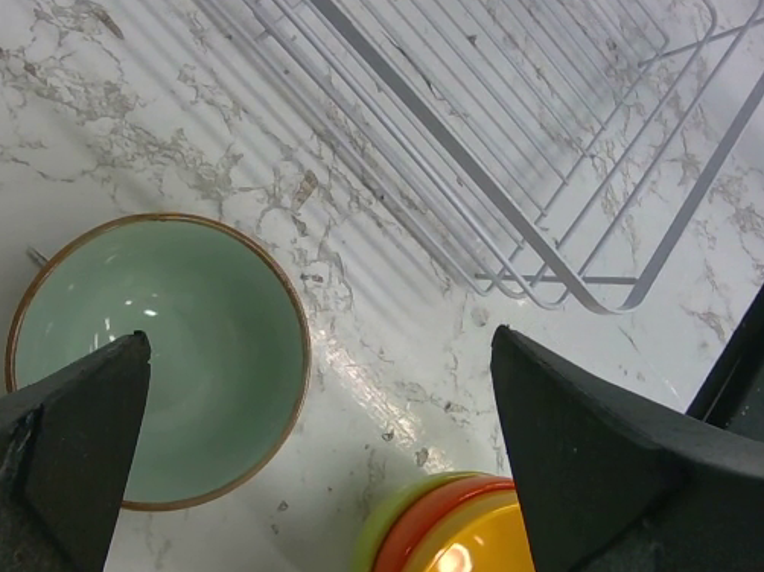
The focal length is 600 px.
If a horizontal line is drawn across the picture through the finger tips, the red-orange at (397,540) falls below it.
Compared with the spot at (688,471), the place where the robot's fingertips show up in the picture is higher.
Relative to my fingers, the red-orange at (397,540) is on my right.
